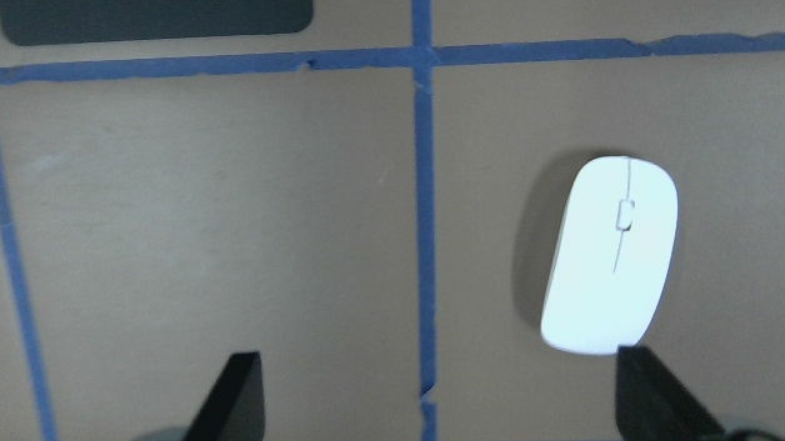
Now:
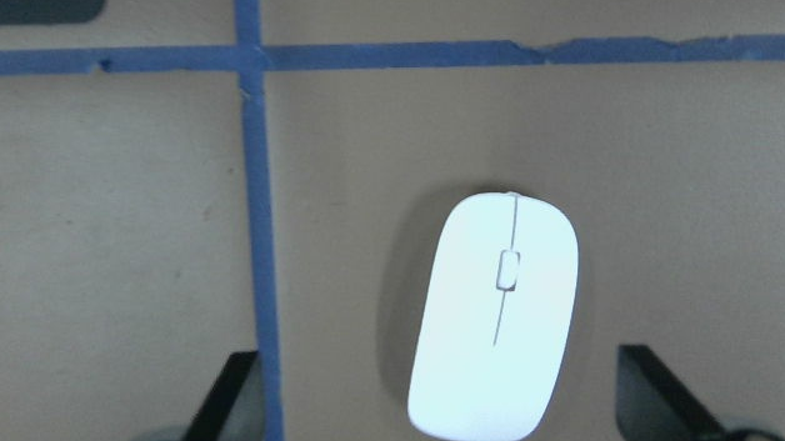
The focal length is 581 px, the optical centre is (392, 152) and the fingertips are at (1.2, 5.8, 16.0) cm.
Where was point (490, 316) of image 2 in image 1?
[611, 250]
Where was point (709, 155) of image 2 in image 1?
[777, 124]
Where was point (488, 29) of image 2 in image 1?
[607, 29]
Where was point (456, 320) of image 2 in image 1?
[585, 254]
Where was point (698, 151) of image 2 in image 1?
[768, 122]
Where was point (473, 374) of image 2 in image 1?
[596, 297]
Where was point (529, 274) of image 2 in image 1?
[641, 217]
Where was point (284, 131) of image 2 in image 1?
[446, 112]
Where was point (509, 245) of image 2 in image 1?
[625, 196]
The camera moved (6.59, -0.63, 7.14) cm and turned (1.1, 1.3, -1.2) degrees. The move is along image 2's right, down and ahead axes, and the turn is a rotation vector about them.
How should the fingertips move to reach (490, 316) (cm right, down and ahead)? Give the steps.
Same point in image 1: (611, 250)
Lens distortion: small
Without the rotation = (611, 250) rotated by (-1.1, -1.3, 1.2) degrees = (595, 265)
Shift in x = 595 - 490 = 105 px
Pixels from centre = 595 - 392 = 203 px
Depth = (focal length * move right - pixels from centre * move ahead) / shift = (581 * 6.59 - 203 * 7.14) / 105 = (3828.79 - 1449.42) / 105 = 2379.37 / 105 = 22.7 cm
Right of the camera = (x - centre x) * depth / focal length = (490 - 392) * 22.7 / 581 = 3.8 cm
Down from the camera = (y - centre y) * depth / focal length = (316 - 152) * 22.7 / 581 = 6.4 cm
Offset = (right, down, depth) - fingertips = (3.8, 6.4, 22.7) - (1.2, 5.8, 16.0) = (2.6, 0.6, 6.7) cm
Between the fingers? no
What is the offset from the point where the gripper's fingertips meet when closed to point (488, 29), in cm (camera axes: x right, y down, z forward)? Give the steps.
Same point in image 1: (607, 29)
Lens distortion: small
Without the rotation = (607, 29) rotated by (-1.1, -1.3, 1.2) degrees = (594, 46)
Shift in x = 594 - 488 = 106 px
Pixels from centre = 594 - 392 = 202 px
Depth = (focal length * move right - pixels from centre * move ahead) / shift = (581 * 6.59 - 202 * 7.14) / 106 = (3828.79 - 1442.28) / 106 = 2386.51 / 106 = 22.5 cm
Right of the camera = (x - centre x) * depth / focal length = (488 - 392) * 22.5 / 581 = 3.7 cm
Down from the camera = (y - centre y) * depth / focal length = (29 - 152) * 22.5 / 581 = -4.8 cm
Offset = (right, down, depth) - fingertips = (3.7, -4.8, 22.5) - (1.2, 5.8, 16.0) = (2.5, -10.6, 6.5) cm
Between the fingers? no
